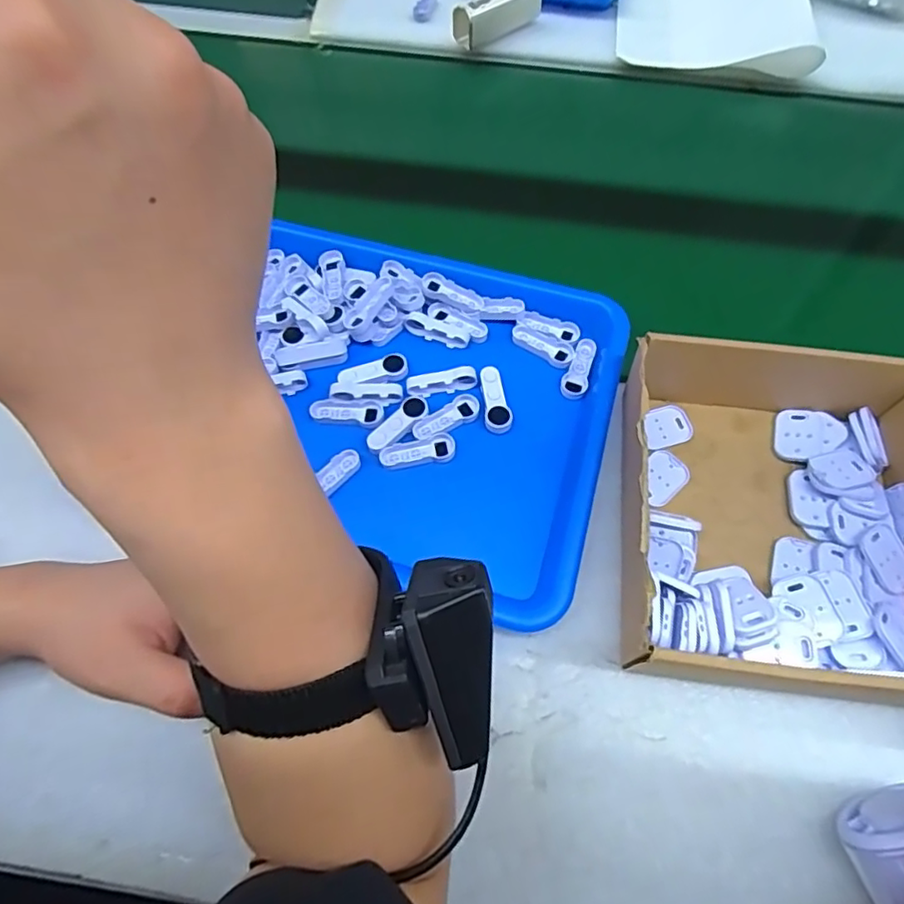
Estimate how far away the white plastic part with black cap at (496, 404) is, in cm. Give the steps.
Endpoints: (493, 366), (500, 434)
True size ≈ 5.0 cm
Apparent size = √((500 - 493)² + (434 - 366)²) = 68 px
Focal length ≈ 590 px
Distance from the camera = focal length · true size / apparent size = 590 · 5.0 / 68 = 43.4 cm
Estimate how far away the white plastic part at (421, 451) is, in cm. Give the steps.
Endpoints: (379, 460), (455, 445)
True size ≈ 5.4 cm
Apparent size = √((455 - 379)² + (460 - 445)²) = 77 px
Distance from the camera = focal length · true size / apparent size = 590 · 5.4 / 77 = 41.4 cm
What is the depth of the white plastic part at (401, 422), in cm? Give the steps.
Endpoints: (370, 450), (424, 399)
True size ≈ 5.2 cm
Apparent size = √((424 - 370)² + (450 - 399)²) = 74 px
Distance from the camera = focal length · true size / apparent size = 590 · 5.2 / 74 = 41.5 cm
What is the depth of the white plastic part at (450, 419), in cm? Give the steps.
Endpoints: (412, 434), (479, 401)
True size ≈ 5.4 cm
Apparent size = √((479 - 412)² + (434 - 401)²) = 75 px
Distance from the camera = focal length · true size / apparent size = 590 · 5.4 / 75 = 42.5 cm
